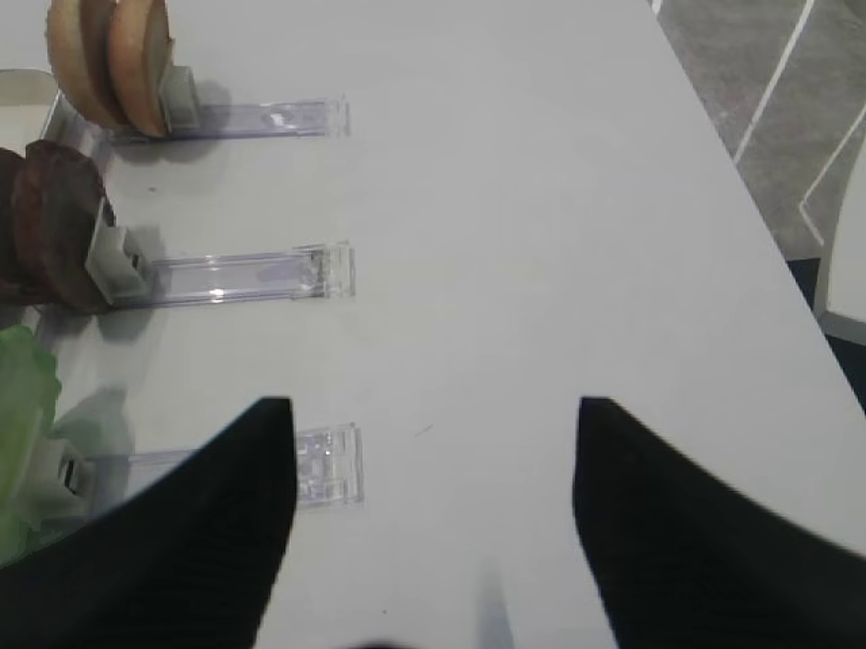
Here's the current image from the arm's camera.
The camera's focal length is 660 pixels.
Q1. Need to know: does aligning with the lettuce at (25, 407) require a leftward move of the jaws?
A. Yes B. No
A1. A

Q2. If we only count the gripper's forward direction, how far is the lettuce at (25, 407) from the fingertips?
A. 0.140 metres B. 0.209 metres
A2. A

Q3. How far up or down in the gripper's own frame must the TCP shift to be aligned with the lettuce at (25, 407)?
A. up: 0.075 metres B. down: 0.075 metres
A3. B

